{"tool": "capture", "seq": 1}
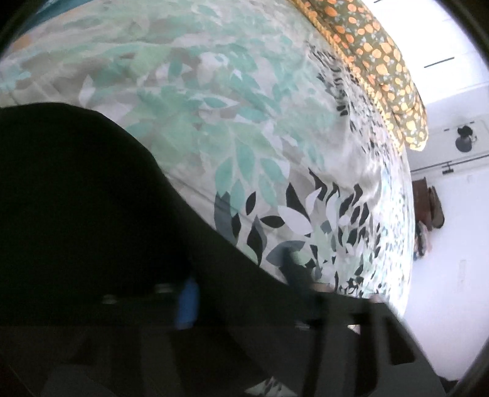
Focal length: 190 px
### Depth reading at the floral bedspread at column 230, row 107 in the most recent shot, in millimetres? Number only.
179

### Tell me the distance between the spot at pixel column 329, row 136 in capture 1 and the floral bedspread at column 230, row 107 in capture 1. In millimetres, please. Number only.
186

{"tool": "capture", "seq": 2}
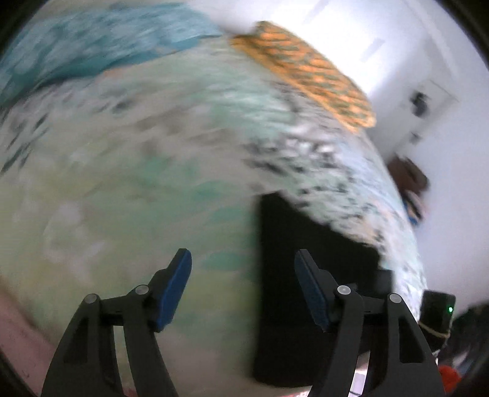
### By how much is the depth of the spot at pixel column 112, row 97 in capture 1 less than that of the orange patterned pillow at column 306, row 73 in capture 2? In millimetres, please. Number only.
717

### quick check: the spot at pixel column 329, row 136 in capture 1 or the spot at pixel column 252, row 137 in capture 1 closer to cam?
spot at pixel column 252, row 137 in capture 1

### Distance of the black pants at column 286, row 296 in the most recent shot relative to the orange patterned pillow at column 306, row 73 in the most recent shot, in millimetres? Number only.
1061

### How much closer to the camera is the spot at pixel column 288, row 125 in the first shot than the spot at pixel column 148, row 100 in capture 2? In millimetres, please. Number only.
73

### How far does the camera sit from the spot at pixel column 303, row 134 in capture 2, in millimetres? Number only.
548

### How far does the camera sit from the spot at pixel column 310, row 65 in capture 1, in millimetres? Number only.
320

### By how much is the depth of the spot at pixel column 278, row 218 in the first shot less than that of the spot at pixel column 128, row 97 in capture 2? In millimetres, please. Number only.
83

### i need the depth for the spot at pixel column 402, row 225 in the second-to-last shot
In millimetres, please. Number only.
514

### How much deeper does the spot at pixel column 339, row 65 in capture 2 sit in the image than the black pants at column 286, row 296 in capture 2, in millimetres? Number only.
1358

